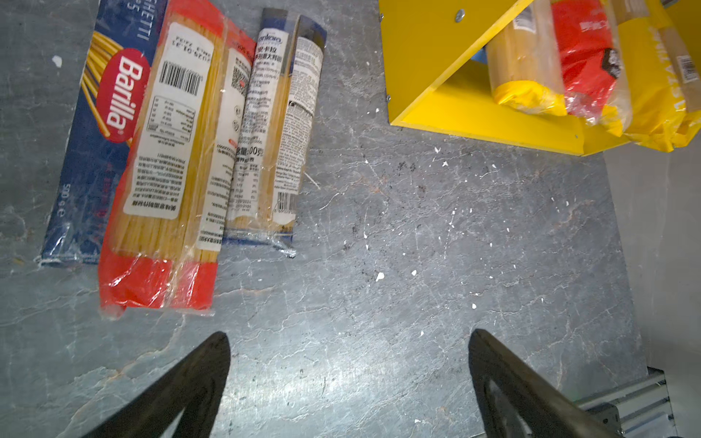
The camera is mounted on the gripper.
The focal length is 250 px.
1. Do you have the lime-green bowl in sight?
no
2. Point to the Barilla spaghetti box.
[95, 132]
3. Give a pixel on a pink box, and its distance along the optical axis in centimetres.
I don't see any pink box in this image.
